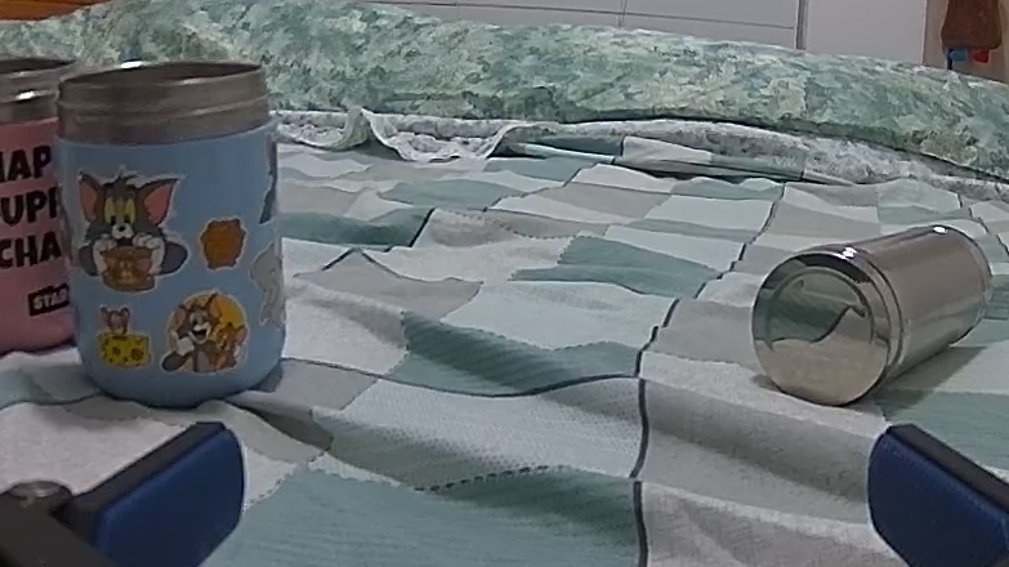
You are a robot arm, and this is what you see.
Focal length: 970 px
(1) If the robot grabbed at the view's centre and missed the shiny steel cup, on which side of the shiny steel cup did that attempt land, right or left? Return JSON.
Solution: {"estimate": "left"}
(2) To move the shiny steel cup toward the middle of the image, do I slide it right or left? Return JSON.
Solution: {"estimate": "left"}
